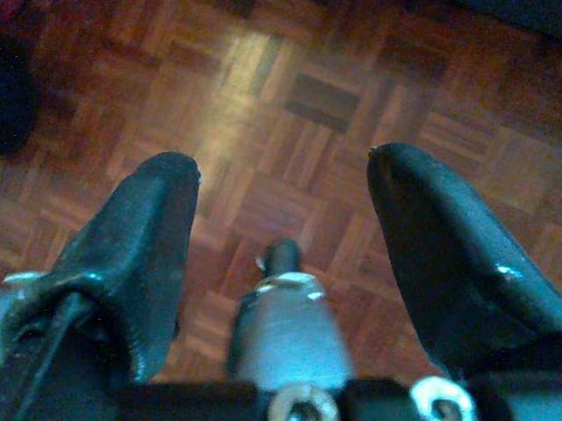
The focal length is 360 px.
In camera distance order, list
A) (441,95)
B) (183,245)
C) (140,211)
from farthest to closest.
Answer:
1. (441,95)
2. (183,245)
3. (140,211)

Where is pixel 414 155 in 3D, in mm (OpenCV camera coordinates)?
(32, -12, 80)

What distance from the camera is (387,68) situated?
0.643 meters

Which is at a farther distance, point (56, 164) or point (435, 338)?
point (56, 164)

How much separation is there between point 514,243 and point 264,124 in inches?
24.49

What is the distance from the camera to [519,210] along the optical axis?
640 mm

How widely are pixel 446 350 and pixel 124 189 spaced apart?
69 millimetres

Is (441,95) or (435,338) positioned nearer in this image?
(435,338)

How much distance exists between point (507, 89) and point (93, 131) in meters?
0.778

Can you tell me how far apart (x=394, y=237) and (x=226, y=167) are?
600 mm

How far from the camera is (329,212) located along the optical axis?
0.656 metres

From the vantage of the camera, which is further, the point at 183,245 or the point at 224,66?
the point at 224,66

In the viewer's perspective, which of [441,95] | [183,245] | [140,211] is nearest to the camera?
[140,211]

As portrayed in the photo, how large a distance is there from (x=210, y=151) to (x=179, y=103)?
0.107 m

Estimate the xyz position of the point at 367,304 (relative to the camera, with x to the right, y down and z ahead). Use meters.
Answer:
(0.170, 0.182, 0.656)

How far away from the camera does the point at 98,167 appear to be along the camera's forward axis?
2.259 feet

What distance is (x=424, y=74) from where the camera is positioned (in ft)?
2.095

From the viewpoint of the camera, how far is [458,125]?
63.9 cm

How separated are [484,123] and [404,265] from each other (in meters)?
0.680

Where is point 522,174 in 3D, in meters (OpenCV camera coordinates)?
(0.451, -0.060, 0.637)

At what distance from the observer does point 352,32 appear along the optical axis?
2.114ft

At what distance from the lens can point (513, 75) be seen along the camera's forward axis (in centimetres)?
62.8

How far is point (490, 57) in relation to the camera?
2.062ft
